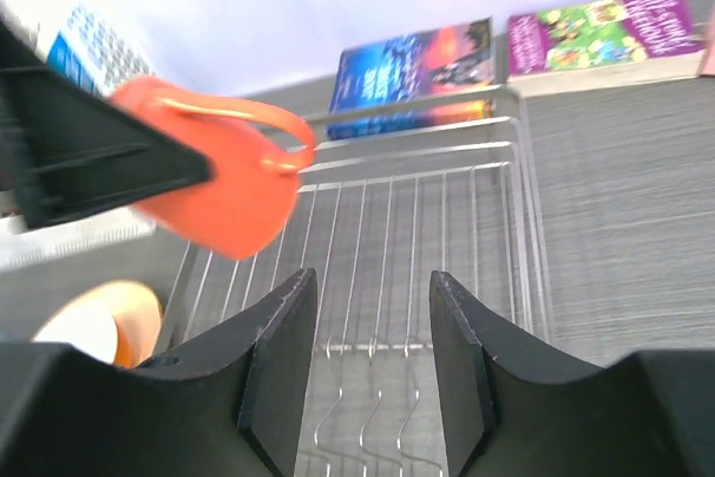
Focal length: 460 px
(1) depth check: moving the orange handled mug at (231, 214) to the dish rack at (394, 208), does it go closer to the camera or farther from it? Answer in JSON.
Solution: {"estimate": "farther"}
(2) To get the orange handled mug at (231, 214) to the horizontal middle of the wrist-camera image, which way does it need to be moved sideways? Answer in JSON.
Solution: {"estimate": "right"}
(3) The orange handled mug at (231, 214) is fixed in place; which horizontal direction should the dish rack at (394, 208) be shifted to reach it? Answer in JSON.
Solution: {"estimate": "left"}
